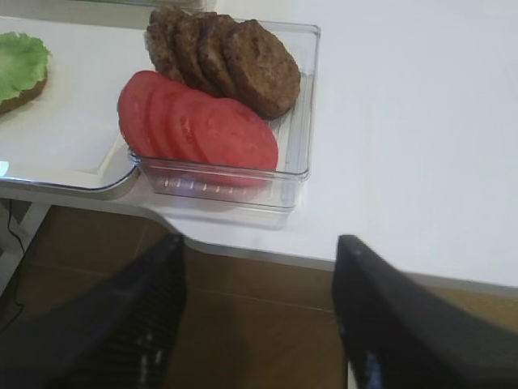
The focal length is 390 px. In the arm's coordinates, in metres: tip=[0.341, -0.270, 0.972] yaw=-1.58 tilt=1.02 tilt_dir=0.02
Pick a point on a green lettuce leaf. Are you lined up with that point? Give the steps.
Green lettuce leaf: at (24, 54)
Going straight down, the gripper lands at: (269, 371)
Offset right in the image ≈ -0.240 m
Offset up in the image ≈ 0.284 m
Image right, in the arm's axes = (cos(yaw), sin(yaw)) = (cos(-1.58), sin(-1.58)) = (-0.009, -1.000)
Image up, in the arm's axes = (-sin(yaw), cos(yaw)) = (1.000, -0.009)
Move = offset right * image right + offset up * image up = -0.240 * (-0.009, -1.000) + 0.284 * (1.000, -0.009) = (0.286, 0.237) m
Target = tip + move = (0.341, -0.270) + (0.286, 0.237) = (0.627, -0.033) m
Distance to move = sqrt(0.286^2 + 0.237^2) = 0.371 m
Lined up (within 0.02 m)? 0.371 >= 0.02, so no
